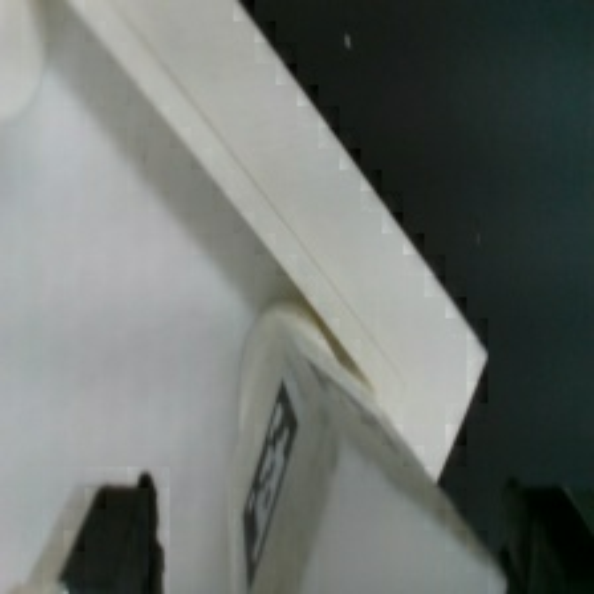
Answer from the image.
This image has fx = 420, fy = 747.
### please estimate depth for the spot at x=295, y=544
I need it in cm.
around 6.6 centimetres

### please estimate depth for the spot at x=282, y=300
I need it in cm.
around 14.9 centimetres

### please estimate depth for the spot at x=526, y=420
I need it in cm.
around 17.0 centimetres

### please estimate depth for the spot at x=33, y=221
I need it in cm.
around 13.7 centimetres

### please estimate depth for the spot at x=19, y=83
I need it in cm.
around 13.0 centimetres

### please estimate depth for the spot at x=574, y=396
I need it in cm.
around 17.2 centimetres

